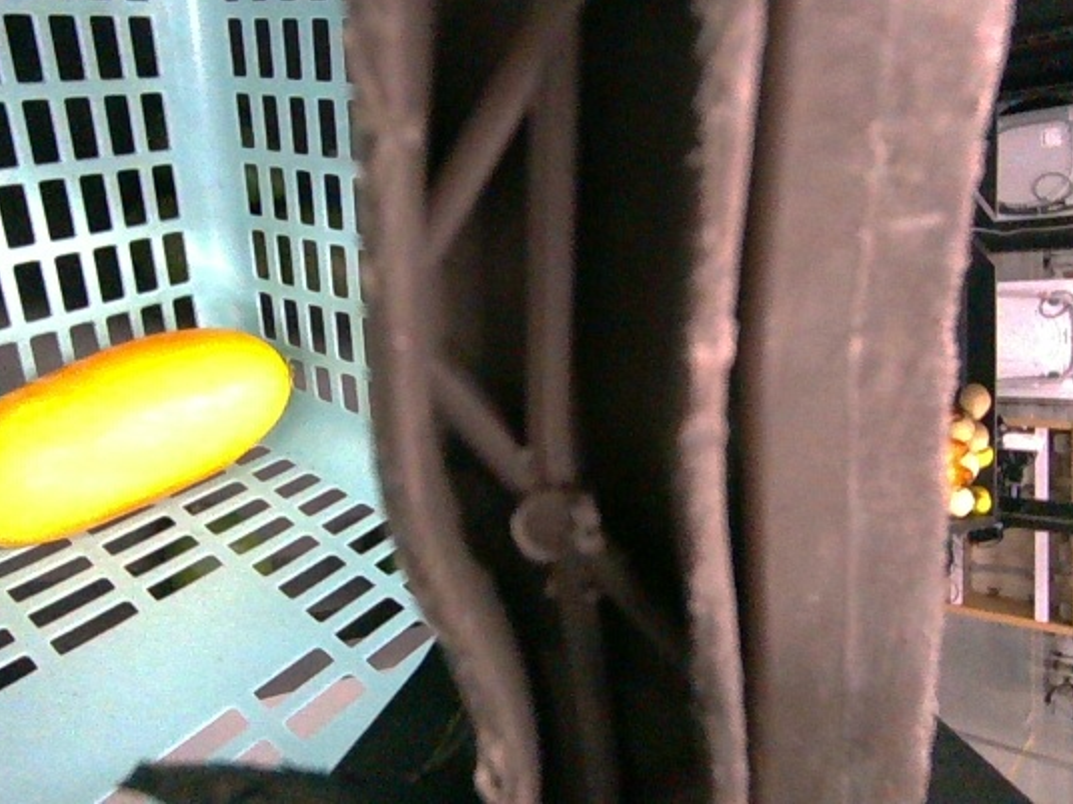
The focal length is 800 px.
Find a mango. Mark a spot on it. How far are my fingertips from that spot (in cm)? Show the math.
Where the fingertips would meet: pixel (623, 503), depth ≈ 10.2 cm
Mango: pixel (115, 437), depth ≈ 27.1 cm
Forward = object depth - fingertip depth = 27.1 - 10.2 = 16.9 cm
Right of the fingertips ≈ -15.9 cm
Down from the fingertips ≈ 1.4 cm
Straight-line distance = √(forward² + right² + down²) = √(16.9² + (-15.9)² + 1.4²) = 23.2 cm
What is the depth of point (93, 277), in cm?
30.2
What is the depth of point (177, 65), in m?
0.30
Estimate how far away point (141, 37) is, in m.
0.29
